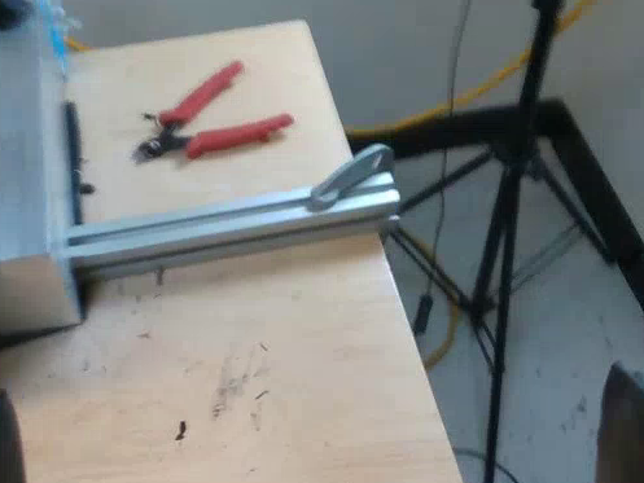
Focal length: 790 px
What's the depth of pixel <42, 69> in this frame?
The camera is 625 mm from pixel <42, 69>.
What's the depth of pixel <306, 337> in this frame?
The camera is 551 mm from pixel <306, 337>.
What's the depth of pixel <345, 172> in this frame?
The camera is 590 mm from pixel <345, 172>.
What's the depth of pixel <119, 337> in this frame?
The camera is 554 mm from pixel <119, 337>.
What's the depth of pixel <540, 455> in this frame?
The camera is 1332 mm from pixel <540, 455>.
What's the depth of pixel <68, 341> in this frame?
The camera is 553 mm from pixel <68, 341>.
